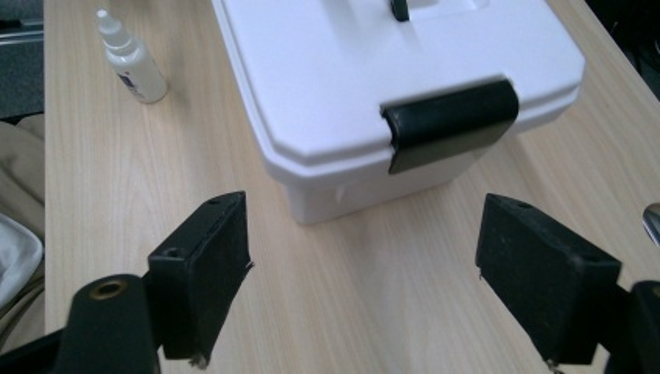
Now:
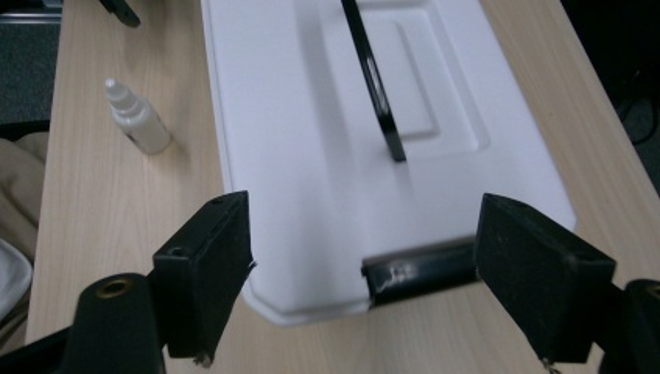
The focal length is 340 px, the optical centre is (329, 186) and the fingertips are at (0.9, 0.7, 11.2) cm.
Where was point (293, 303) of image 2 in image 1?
[316, 144]
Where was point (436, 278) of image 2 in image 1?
[455, 118]
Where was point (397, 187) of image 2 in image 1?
[404, 43]
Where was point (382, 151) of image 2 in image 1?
[384, 12]
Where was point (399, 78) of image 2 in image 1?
out of view
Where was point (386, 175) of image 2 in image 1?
[391, 33]
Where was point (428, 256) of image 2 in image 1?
[443, 99]
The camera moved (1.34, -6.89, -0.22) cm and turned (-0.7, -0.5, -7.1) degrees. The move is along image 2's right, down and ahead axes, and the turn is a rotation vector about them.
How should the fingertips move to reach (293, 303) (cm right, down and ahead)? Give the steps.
Match in image 1: (316, 144)
Lens distortion: small
Without the rotation = (316, 144) rotated by (0.7, 0.5, 7.1) degrees = (324, 139)
Disparity in y = 139 - 303 = -164 px
Pixels from centre = 139 - 186 = -47 px
Depth = (focal length × move down - pixels from centre × move ahead) / disparity = (340 × (-6.89) - (-47) × (-0.22)) / (-164) = (-2342.6 - 10.34) / (-164) = -2352.94 / (-164) = 14.3 cm
Right of the camera = (x - centre x) × depth / focal length = (293 - 329) × 14.3 / 340 = -1.5 cm
Down from the camera = (y - centre y) × depth / focal length = (303 - 186) × 14.3 / 340 = 4.9 cm
Offset = (right, down, depth) - fingertips = (-1.5, 4.9, 14.3) - (0.9, 0.7, 11.2) = (-2.4, 4.2, 3.1) cm
Between the fingers? no
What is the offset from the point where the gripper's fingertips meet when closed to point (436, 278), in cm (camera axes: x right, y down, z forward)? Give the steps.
Match in image 1: (455, 118)
Lens distortion: small
Without the rotation = (455, 118) rotated by (0.7, 0.5, 7.1) degrees = (466, 130)
Disparity in y = 130 - 278 = -148 px
Pixels from centre = 130 - 186 = -56 px
Depth = (focal length × move down - pixels from centre × move ahead) / disparity = (340 × (-6.89) - (-56) × (-0.22)) / (-148) = (-2342.6 - 12.32) / (-148) = -2354.92 / (-148) = 15.9 cm
Right of the camera = (x - centre x) × depth / focal length = (436 - 329) × 15.9 / 340 = 5.0 cm
Down from the camera = (y - centre y) × depth / focal length = (278 - 186) × 15.9 / 340 = 4.3 cm
Offset = (right, down, depth) - fingertips = (5.0, 4.3, 15.9) - (0.9, 0.7, 11.2) = (4.1, 3.6, 4.7) cm
Between the fingers? no
